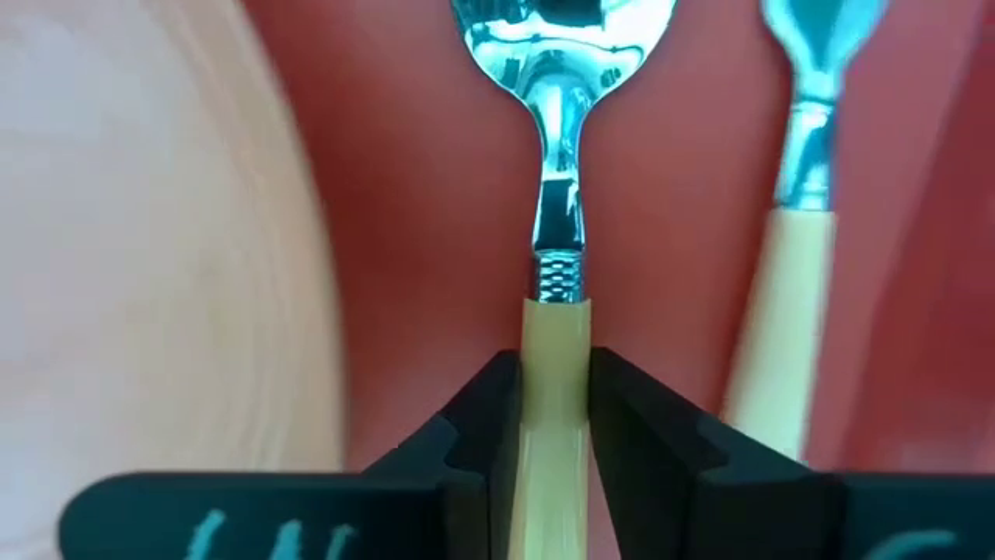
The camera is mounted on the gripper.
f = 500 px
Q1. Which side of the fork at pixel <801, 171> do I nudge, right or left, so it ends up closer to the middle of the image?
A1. Right.

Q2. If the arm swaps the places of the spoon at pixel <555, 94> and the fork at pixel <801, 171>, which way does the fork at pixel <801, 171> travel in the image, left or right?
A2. Left.

